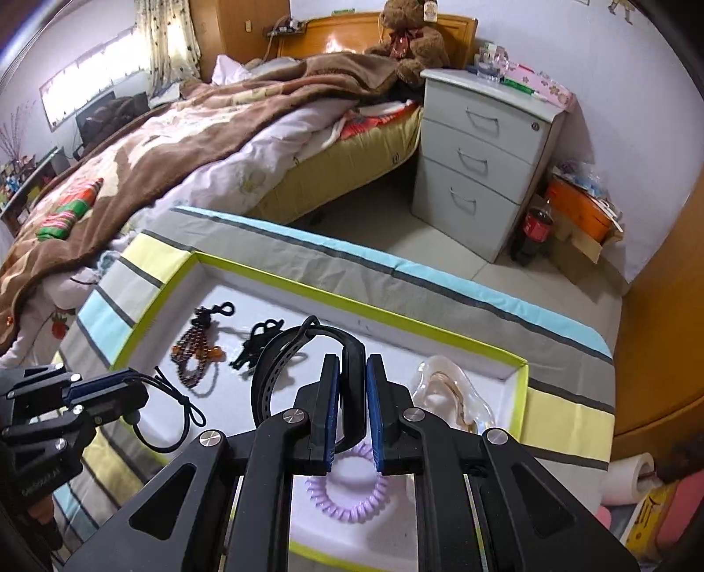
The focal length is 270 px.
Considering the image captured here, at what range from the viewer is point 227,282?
225 mm

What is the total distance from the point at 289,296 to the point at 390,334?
0.258 ft

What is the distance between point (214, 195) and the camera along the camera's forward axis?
0.449m

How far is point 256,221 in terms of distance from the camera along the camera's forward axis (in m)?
0.277

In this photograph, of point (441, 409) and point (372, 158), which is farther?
point (372, 158)

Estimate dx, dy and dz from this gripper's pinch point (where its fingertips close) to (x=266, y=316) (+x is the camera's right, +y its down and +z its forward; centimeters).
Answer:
(-6.6, -2.0, 7.6)

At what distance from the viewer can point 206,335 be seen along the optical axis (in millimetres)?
188

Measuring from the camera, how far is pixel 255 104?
70.8 cm

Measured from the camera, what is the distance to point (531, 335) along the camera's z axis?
0.189 m

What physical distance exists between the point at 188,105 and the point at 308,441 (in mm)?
1642

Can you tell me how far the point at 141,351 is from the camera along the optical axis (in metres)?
0.173

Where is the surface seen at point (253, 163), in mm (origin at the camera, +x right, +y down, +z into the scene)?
(-198, -271, 484)

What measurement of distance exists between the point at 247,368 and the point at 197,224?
0.205 meters

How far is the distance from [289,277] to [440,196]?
806 millimetres

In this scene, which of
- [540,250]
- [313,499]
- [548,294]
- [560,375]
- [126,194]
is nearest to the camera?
[313,499]

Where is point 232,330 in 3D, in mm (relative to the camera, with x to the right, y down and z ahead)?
(-93, 28, 199)

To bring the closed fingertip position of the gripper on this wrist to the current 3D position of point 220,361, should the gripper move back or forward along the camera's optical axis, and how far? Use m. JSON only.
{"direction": "forward", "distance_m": 0.054}

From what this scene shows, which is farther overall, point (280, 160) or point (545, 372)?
point (280, 160)

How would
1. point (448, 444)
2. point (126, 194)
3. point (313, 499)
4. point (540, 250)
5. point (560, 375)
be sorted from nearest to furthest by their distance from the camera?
point (448, 444) → point (313, 499) → point (560, 375) → point (126, 194) → point (540, 250)

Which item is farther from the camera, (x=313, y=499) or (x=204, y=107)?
(x=204, y=107)

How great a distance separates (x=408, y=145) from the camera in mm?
767

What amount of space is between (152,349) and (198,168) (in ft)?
1.511

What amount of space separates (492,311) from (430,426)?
163 millimetres

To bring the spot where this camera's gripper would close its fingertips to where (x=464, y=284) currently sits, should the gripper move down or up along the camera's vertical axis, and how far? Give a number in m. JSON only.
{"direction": "up", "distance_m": 0.046}

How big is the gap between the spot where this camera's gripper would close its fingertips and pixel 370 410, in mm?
39

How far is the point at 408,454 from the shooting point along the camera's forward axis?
65 millimetres

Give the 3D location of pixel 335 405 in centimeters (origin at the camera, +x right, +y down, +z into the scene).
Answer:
(-0.5, 3.8, 8.8)
